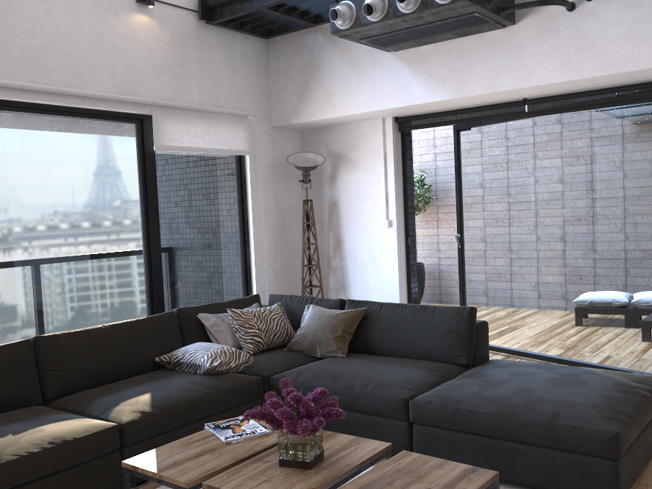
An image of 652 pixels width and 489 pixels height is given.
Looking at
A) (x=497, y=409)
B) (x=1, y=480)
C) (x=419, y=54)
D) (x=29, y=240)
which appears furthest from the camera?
(x=419, y=54)

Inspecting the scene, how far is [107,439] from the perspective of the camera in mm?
3036

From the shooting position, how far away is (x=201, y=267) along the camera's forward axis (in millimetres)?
5181

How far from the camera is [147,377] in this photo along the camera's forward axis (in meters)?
3.87

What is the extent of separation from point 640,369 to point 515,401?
214 centimetres

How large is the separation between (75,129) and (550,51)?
3132 millimetres

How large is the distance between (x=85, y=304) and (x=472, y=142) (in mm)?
3505

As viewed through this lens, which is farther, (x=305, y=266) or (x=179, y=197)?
(x=305, y=266)

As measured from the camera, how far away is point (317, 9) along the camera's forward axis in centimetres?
503

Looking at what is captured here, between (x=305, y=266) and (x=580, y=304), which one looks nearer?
(x=580, y=304)

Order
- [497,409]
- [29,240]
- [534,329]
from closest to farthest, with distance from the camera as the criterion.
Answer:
[497,409], [29,240], [534,329]

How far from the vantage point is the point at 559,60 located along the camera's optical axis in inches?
162

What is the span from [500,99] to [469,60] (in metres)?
0.42

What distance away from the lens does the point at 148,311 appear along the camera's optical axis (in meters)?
4.79

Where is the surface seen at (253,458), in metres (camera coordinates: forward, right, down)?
(2.54, -0.28, 0.83)

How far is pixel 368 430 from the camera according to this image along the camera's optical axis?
3.42 m

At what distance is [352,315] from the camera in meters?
4.24

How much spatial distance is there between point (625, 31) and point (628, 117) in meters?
0.90

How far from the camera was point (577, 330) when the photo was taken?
5.06m

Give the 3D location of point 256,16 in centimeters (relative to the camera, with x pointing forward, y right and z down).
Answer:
(506, -54, -176)

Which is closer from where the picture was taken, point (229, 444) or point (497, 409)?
point (229, 444)

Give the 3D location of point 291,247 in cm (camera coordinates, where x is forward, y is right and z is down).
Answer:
(589, -31, 2)

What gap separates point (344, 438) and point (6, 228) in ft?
8.37
